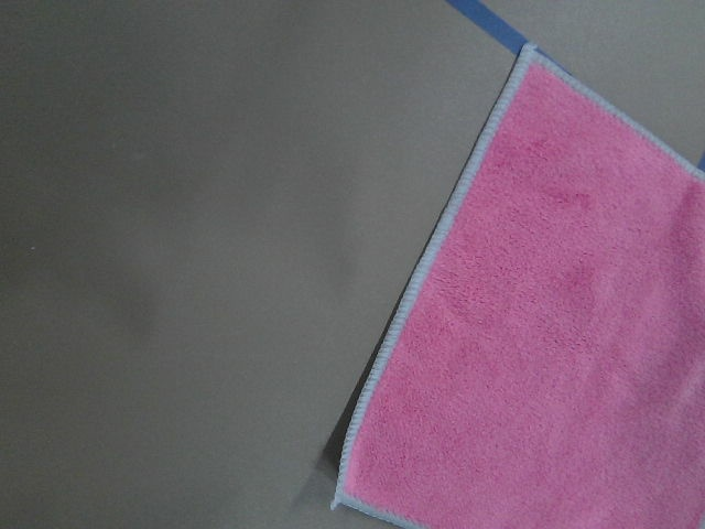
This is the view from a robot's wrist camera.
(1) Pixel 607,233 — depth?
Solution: about 281 mm
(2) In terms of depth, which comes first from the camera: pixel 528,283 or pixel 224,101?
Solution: pixel 224,101
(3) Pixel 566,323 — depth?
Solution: about 277 mm
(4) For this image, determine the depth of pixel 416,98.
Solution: about 246 mm
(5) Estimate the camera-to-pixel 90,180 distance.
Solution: about 211 mm
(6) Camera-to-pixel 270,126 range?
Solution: about 228 mm
